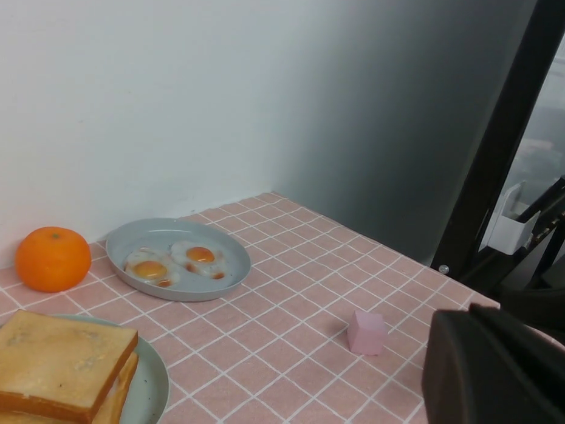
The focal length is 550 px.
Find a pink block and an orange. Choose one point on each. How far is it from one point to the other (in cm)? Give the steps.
Pink block: pixel (367, 330), depth ≈ 65.1 cm
Orange: pixel (54, 251), depth ≈ 60.0 cm
Difference in the image plane ≈ 36.6 cm
Depth difference = 65.1 − 60.0 = 5.1 cm
Total distance = √(difference in the image plane² + depth difference²) = √(36.6² + 5.1²) = 37.0 cm
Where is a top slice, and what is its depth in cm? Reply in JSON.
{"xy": [41, 371], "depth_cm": 44.9}
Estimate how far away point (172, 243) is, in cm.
79.1
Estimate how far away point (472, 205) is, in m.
0.95
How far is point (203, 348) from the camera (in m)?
0.61
